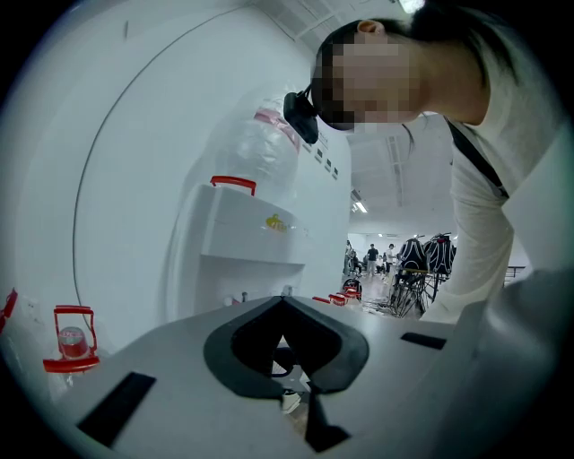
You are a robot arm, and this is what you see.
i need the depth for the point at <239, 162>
Relative to the camera, the point at <239, 162> sits at a depth of 0.29 metres.
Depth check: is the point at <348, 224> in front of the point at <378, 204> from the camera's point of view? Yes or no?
yes
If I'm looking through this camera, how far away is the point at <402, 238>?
Along the camera's viewing axis, the point at <402, 238> is 5.17 metres out.
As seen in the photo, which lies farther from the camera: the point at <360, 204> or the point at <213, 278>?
Between the point at <360, 204> and the point at <213, 278>, the more distant from the lens is the point at <360, 204>.
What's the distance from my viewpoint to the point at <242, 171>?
The distance between the lens and the point at <242, 171> is 0.30 metres.
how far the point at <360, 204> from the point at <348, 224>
The vector from the point at <360, 204> to the point at <348, 224> has a length of 4.70 metres.
